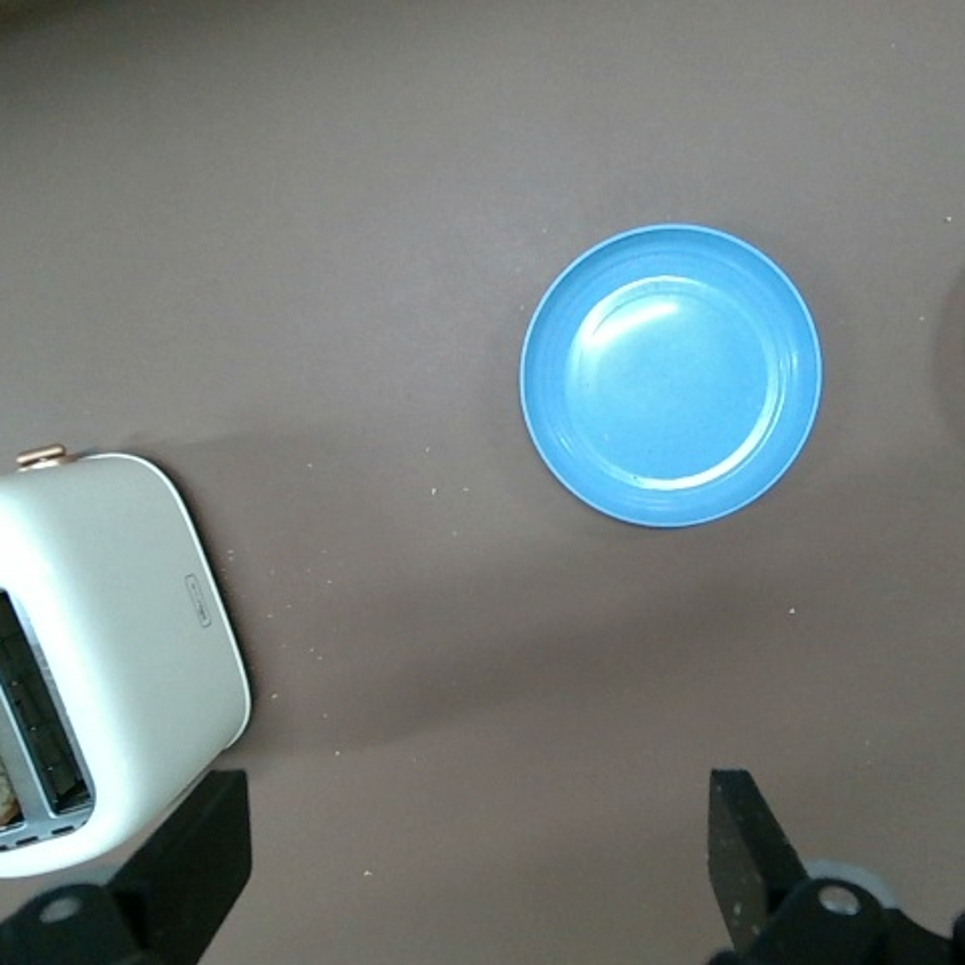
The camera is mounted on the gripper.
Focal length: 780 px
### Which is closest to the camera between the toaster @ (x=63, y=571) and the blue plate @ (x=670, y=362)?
the toaster

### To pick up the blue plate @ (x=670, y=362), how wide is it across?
19.9 centimeters

